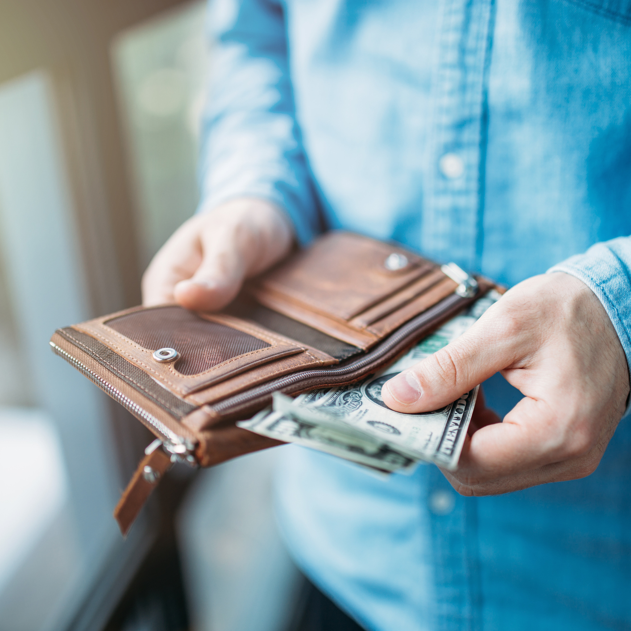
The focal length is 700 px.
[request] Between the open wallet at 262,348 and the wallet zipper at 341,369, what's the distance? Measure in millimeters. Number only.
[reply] 36
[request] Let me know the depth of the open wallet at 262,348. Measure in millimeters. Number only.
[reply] 305
